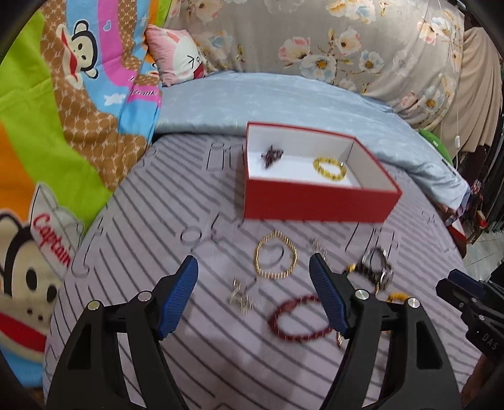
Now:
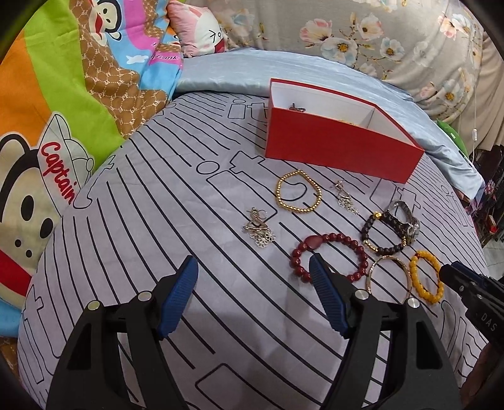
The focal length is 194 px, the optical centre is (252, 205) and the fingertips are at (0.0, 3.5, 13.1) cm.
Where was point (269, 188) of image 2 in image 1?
[248, 255]
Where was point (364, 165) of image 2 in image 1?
[341, 215]
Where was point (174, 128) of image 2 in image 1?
[156, 186]
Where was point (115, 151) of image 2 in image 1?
[102, 211]
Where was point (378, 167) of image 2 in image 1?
[354, 215]
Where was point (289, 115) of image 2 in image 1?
[264, 184]
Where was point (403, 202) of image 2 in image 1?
[379, 247]
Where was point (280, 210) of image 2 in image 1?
[259, 277]
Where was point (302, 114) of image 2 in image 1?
[276, 181]
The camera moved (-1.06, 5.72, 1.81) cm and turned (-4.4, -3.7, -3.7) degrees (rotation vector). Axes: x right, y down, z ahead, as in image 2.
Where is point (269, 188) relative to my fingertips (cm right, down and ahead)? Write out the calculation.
Same point in image 1: (248, 255)
Lens distortion: small
Without the rotation = (248, 255) rotated by (4.4, 3.7, 3.7) degrees = (258, 239)
Shift in y = 239 - 188 = 51 px
Pixels from centre = 239 - 205 = 34 px
Depth = (focal length * move down - pixels from centre * move ahead) / shift = (194 * 5.72 - 34 * 1.81) / 51 = (1109.68 - 61.54) / 51 = 1048.14 / 51 = 20.6 cm
Right of the camera = (x - centre x) * depth / focal length = (269 - 252) * 20.6 / 194 = 1.8 cm
Down from the camera = (y - centre y) * depth / focal length = (188 - 205) * 20.6 / 194 = -1.8 cm
Offset = (right, down, depth) - fingertips = (1.8, -1.8, 20.6) - (0.0, 3.5, 13.1) = (1.8, -5.3, 7.5) cm
Would the fingertips close on that exact spot? no
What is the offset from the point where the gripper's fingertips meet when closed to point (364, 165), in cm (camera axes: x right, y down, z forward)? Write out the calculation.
Same point in image 1: (341, 215)
Lens distortion: too large to triangulate
Estimated depth ~ 22.1 cm
Right of the camera ~ 14.9 cm
Down from the camera ~ -5.3 cm
Offset = (right, down, depth) - fingertips = (14.9, -5.3, 22.1) - (0.0, 3.5, 13.1) = (14.9, -8.8, 9.0) cm
Would the fingertips close on that exact spot? no
